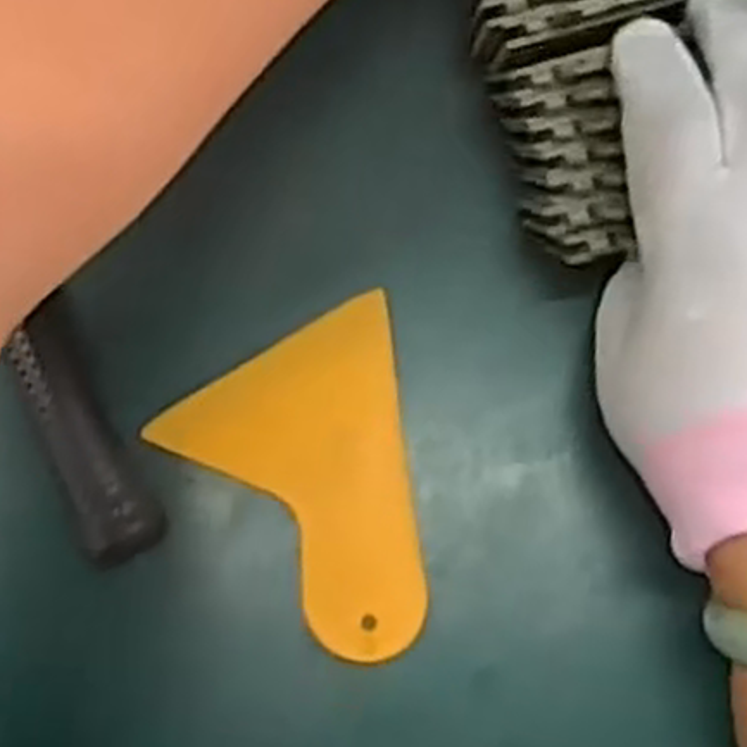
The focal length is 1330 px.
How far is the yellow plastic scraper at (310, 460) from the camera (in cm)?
41.1
